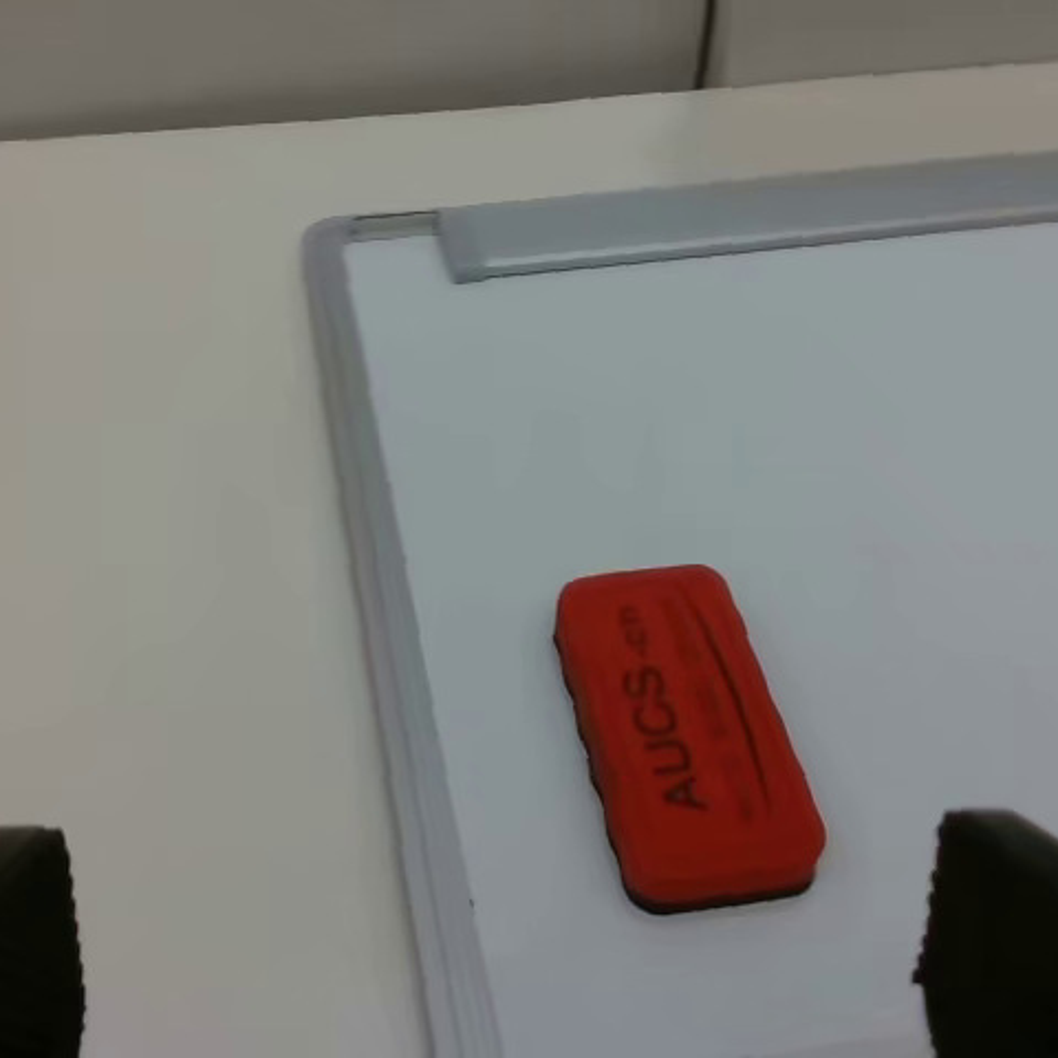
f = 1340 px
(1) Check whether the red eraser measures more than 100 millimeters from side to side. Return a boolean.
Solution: false
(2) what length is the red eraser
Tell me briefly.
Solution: Maybe 110 millimeters.
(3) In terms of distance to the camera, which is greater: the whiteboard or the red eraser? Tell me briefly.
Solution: The whiteboard is deeper.
